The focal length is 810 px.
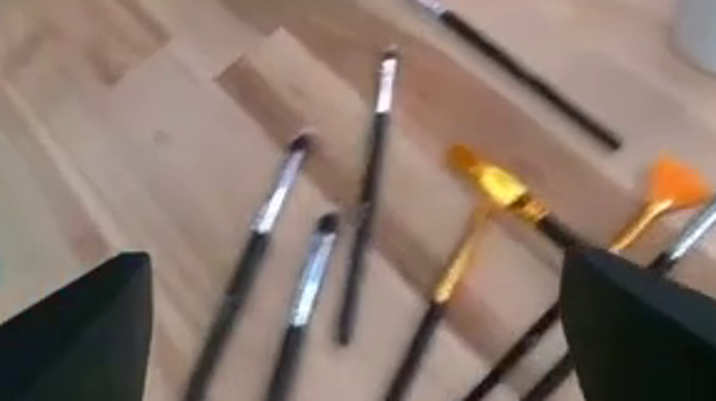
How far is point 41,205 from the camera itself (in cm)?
38.5

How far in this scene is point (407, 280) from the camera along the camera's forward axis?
0.326 metres

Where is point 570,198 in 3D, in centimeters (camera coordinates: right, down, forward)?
(8.3, -0.2, 32.7)

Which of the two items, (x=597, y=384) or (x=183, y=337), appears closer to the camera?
(x=597, y=384)

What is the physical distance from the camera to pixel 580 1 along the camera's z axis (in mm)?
371

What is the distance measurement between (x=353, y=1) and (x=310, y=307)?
0.162 meters

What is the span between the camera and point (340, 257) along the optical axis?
0.336m

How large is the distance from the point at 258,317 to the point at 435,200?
8.7 centimetres

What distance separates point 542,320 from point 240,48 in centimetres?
20.1

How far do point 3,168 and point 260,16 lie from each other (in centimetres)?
15.4

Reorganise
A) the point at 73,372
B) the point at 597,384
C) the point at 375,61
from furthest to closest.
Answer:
the point at 375,61
the point at 597,384
the point at 73,372

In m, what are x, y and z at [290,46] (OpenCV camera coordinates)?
(-0.034, -0.077, 0.397)

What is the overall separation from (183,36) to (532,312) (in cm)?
22.9

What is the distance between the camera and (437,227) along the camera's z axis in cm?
33.4

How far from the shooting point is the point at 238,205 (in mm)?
360

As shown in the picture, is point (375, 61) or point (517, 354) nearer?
point (517, 354)

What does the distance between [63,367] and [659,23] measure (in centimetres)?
33.6

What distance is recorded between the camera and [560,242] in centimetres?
31.2

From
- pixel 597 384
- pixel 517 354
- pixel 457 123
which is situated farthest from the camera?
pixel 457 123

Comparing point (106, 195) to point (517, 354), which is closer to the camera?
point (517, 354)

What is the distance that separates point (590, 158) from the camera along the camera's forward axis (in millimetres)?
333

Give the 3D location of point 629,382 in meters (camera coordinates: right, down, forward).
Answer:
(0.030, 0.020, 0.093)

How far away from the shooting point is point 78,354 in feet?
0.253
